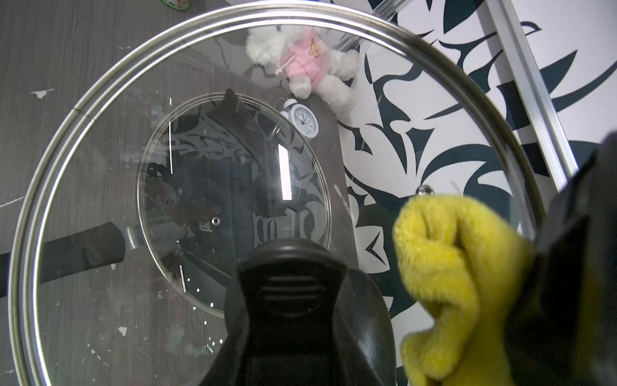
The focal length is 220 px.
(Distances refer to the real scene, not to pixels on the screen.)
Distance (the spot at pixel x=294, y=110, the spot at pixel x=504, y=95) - 416 millimetres
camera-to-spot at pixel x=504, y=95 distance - 419 millimetres
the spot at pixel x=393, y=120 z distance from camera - 584 millimetres
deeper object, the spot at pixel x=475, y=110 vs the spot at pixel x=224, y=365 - the spot at pixel x=475, y=110
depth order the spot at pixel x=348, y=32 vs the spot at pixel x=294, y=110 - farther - the spot at pixel x=294, y=110
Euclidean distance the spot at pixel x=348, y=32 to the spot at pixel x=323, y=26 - 16 millimetres
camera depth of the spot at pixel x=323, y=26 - 131 millimetres
